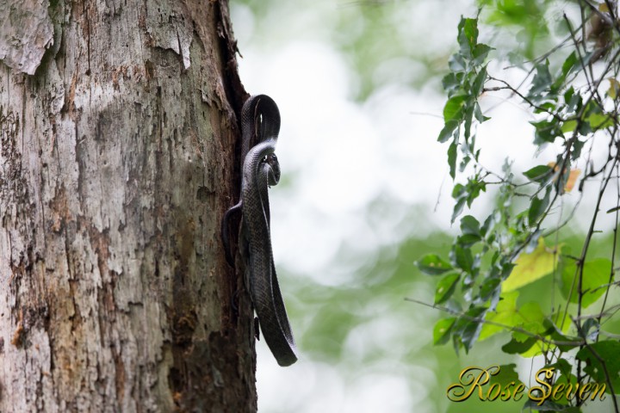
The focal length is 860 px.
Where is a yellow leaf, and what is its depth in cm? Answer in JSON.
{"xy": [531, 267], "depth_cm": 117.3}
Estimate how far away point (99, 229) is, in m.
0.91
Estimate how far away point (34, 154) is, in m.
0.95
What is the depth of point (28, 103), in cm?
96.9
